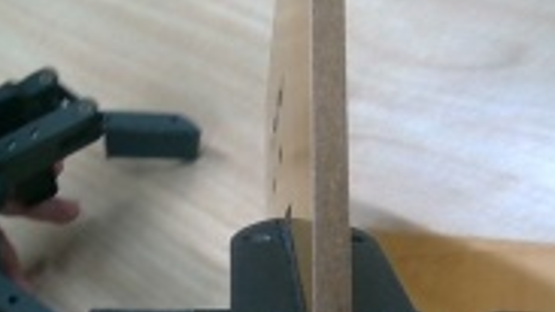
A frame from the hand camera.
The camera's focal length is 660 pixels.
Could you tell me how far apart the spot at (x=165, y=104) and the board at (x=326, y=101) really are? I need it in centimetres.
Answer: Roughly 24.1 centimetres in a straight line.
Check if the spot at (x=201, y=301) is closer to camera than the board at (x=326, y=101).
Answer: No.
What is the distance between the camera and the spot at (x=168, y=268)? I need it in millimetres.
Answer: The spot at (x=168, y=268) sits about 276 millimetres away.
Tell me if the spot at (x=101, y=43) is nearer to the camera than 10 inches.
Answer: No.
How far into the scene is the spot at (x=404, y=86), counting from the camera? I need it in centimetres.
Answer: Close to 24.3 centimetres.
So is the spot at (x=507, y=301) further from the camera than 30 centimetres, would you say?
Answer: No.
